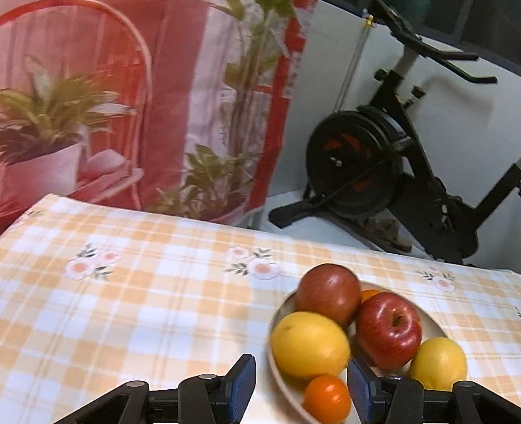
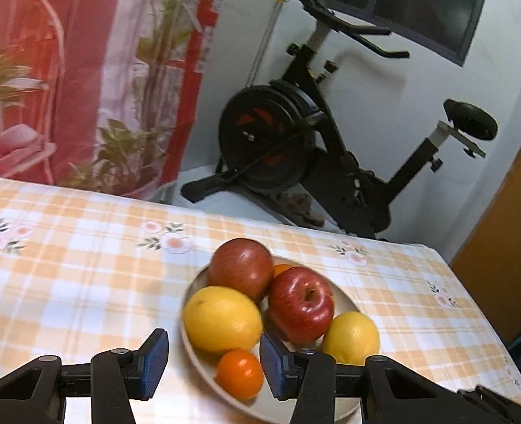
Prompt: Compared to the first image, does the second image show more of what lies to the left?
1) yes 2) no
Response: 2)

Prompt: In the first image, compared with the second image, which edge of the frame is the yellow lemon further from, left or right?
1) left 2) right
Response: 1)

